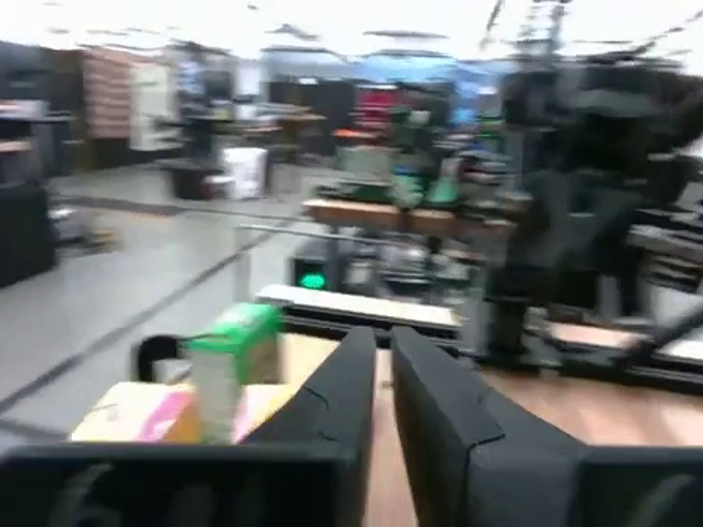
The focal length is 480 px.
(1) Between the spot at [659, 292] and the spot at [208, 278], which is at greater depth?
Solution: the spot at [208, 278]
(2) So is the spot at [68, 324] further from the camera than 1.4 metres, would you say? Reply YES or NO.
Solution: YES
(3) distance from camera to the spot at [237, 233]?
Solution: 4.32 metres
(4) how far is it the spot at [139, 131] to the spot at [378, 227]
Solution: 4.66 metres
